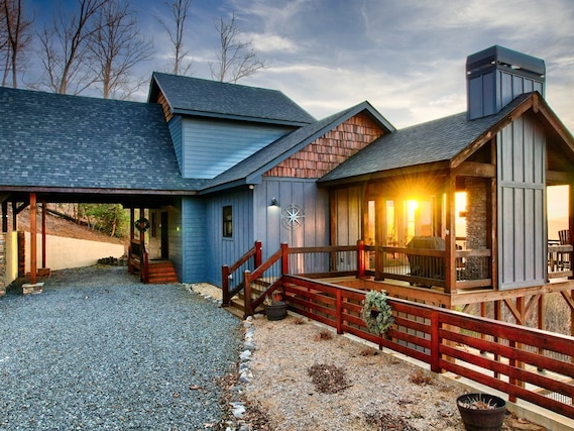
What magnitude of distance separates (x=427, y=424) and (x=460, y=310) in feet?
27.3

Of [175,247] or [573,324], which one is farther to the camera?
[175,247]

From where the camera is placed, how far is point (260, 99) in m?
17.4

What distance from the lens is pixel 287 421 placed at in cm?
413

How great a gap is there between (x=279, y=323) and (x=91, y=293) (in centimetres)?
656

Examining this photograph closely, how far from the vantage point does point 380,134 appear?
42.1ft

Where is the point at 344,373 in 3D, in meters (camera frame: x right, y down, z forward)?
(0.76, 2.09, 5.29)

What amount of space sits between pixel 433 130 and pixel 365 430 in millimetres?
8317

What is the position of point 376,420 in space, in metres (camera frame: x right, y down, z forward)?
(0.90, 2.04, 4.01)

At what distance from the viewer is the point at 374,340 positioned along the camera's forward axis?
611 centimetres

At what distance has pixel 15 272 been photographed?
14618 millimetres

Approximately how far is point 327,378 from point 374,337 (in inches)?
50.6

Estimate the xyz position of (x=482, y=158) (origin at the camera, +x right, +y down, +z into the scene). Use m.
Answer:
(4.17, -1.20, 8.51)

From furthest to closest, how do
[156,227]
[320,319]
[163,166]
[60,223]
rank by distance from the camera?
[60,223], [156,227], [163,166], [320,319]

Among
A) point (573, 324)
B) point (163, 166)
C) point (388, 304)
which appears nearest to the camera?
point (388, 304)

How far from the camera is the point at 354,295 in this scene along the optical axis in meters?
6.72

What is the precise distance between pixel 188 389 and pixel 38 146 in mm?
11387

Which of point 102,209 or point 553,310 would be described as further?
point 102,209

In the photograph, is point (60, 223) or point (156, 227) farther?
point (60, 223)

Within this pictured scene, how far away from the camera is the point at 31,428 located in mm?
4164

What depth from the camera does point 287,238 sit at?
1109cm

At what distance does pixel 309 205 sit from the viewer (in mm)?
11428

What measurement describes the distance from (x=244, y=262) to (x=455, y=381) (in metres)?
6.85
